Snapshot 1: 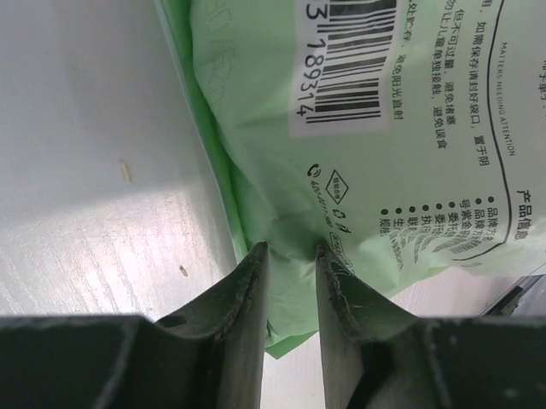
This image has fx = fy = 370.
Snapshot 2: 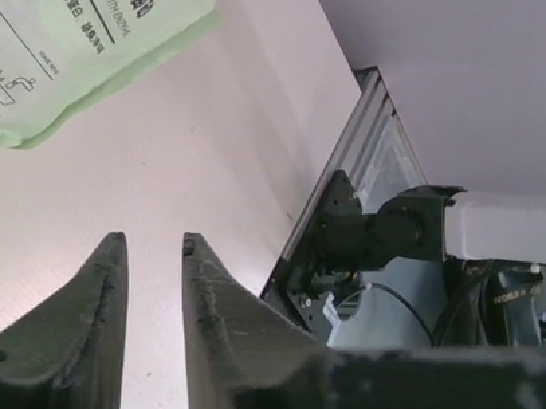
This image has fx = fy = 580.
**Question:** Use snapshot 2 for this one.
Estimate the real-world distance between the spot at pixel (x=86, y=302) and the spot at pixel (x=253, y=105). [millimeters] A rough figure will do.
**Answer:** ~528 mm.

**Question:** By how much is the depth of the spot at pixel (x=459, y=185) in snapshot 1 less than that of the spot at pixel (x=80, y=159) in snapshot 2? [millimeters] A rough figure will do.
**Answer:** 287 mm.

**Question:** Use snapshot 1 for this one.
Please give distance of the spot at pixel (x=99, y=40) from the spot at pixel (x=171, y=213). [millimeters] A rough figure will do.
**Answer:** ~69 mm.

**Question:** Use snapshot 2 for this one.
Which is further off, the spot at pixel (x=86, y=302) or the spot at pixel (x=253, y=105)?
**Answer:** The spot at pixel (x=253, y=105).

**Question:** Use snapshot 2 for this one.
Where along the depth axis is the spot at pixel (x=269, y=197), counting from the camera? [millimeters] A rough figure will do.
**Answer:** ~615 mm.

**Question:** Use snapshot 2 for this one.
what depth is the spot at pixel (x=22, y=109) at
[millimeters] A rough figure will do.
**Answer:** ~249 mm.

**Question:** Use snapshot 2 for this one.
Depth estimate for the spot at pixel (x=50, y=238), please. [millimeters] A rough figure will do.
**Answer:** ~386 mm.

